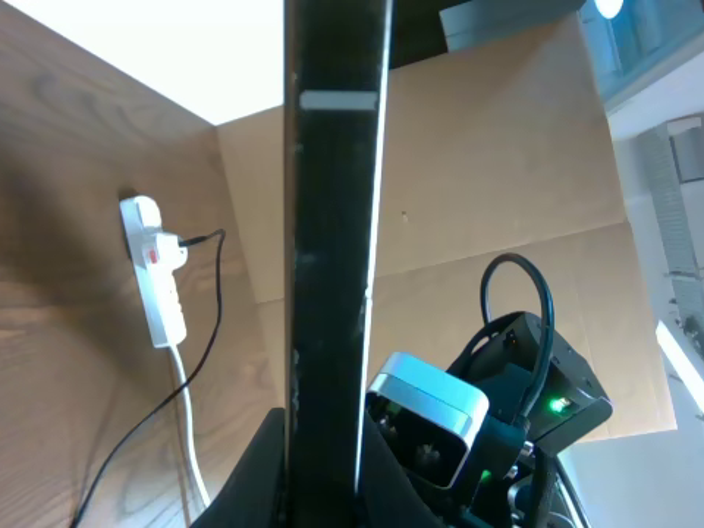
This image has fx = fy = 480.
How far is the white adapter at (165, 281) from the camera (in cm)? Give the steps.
True size ≈ 20.4 cm
Endpoints: (145, 197), (180, 341)
Size in the image = √((180 - 145)² + (341 - 197)²) = 148 px
Distance from the camera = focal length × true size / size in the image = 480 × 20.4 / 148 = 66.2 cm
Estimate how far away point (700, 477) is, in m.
3.218
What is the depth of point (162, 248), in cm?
62.2
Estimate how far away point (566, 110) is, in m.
0.908
